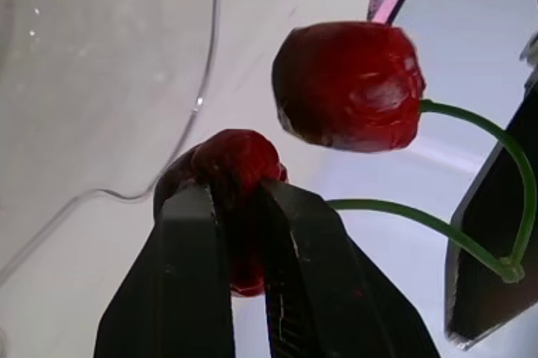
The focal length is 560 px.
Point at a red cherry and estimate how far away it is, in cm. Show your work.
Position in the image: (347, 80)
Endpoints: (273, 87), (424, 87)
Size in the image = 424 - 273 = 151 px
Physical size ~ 2.8 cm
Distance from the camera = focal length * physical size / size in the image = 560 * 2.8 / 151 = 10.4 cm
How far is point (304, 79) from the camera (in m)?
0.103
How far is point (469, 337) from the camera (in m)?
0.131
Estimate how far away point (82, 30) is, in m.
0.228
